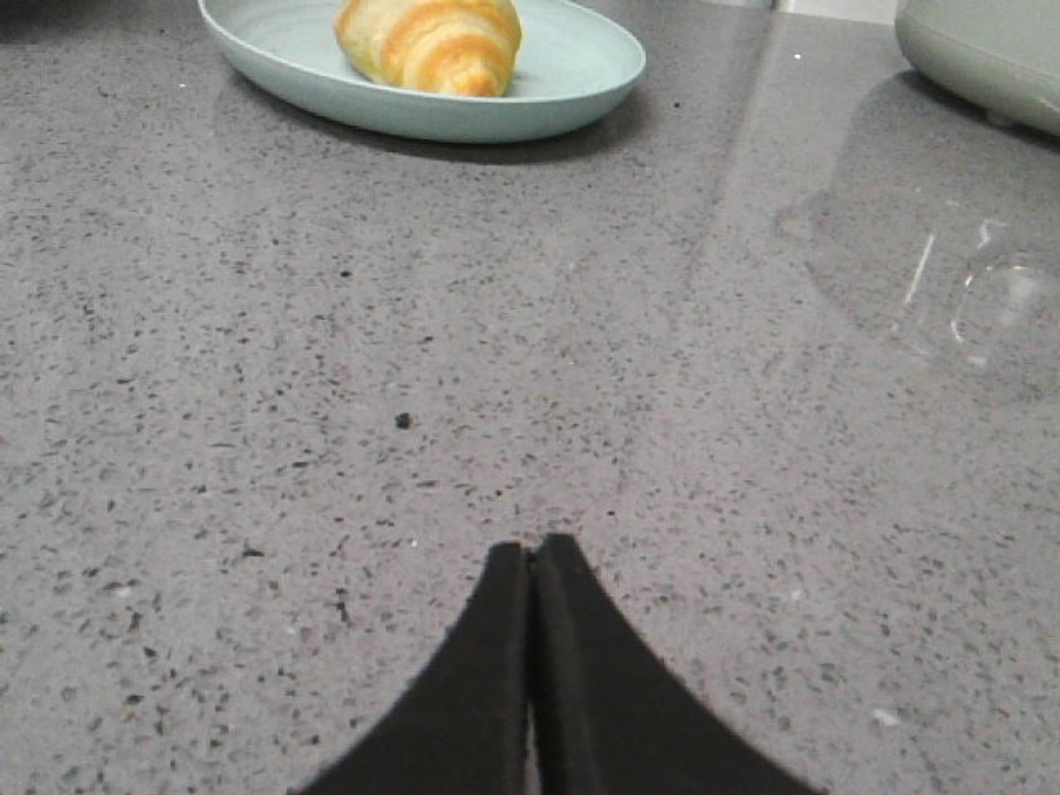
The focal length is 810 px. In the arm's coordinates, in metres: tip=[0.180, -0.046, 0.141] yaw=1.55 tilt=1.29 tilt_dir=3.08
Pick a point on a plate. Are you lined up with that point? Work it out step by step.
Plate: pixel (563, 75)
Where the gripper would land if lowered straight down: (513, 743)
Gap right in the image ≈ 0.024 m
Gap up in the image ≈ 0.354 m
Image right, in the arm's axes = (cos(yaw), sin(yaw)) = (cos(1.55), sin(1.55)) = (0.021, 1.000)
Image up, in the arm's axes = (-sin(yaw), cos(yaw)) = (-1.000, 0.021)
Move = gap right × image right + gap up × image up = 0.024 × (0.021, 1.000) + 0.354 × (-1.000, 0.021) = (-0.353, 0.031) m
Target = tip + move = (0.180, -0.046) + (-0.353, 0.031) = (-0.173, -0.015) m
Distance to move = √((-0.353)² + 0.031²) = 0.354 m
Lined up (within 0.02 m)? 0.354 ≥ 0.02, so no
